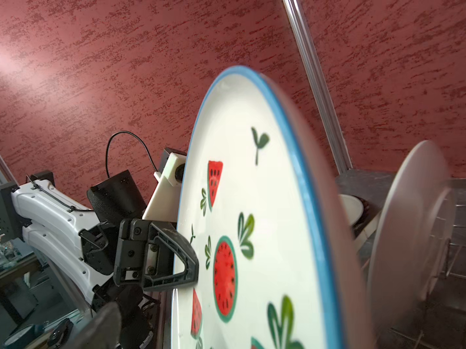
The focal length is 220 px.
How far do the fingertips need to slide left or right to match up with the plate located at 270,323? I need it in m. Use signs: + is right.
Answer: 0.021
